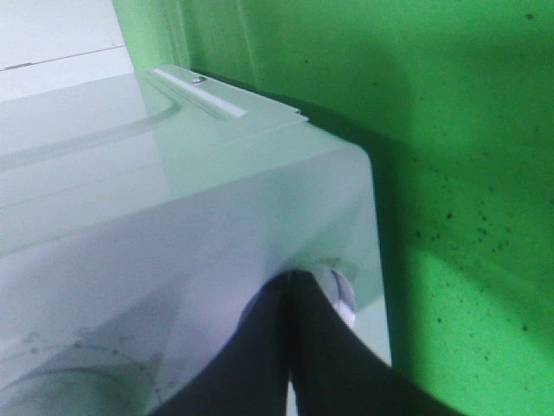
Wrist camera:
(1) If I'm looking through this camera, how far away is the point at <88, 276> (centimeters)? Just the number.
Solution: 9.2
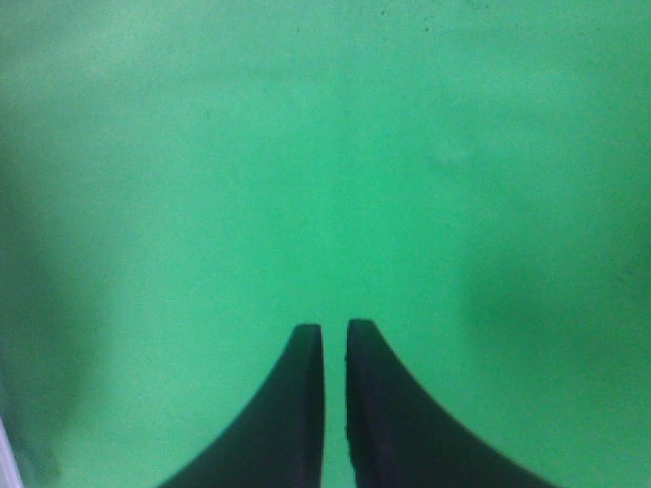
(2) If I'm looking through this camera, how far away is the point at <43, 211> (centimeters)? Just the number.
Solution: 27.8
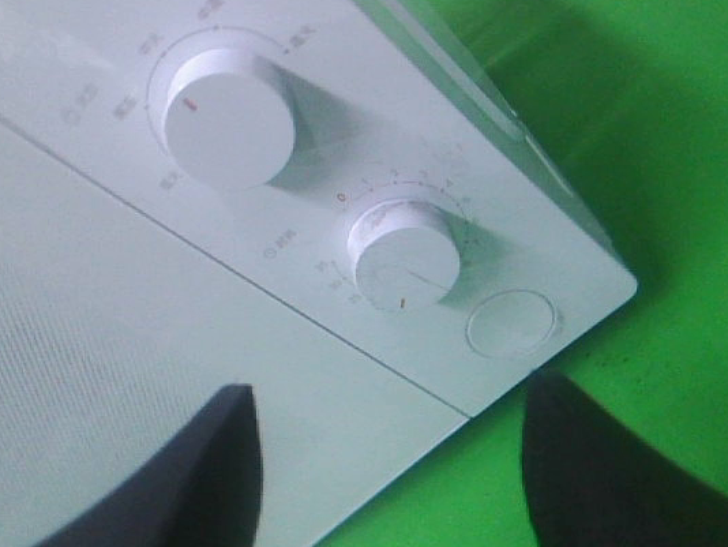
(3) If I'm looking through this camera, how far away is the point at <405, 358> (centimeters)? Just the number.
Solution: 27.2
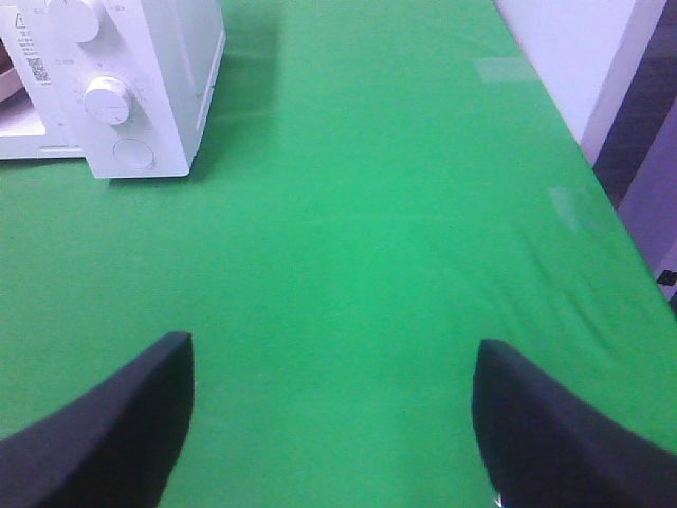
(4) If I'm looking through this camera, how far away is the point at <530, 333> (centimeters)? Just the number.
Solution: 40.1
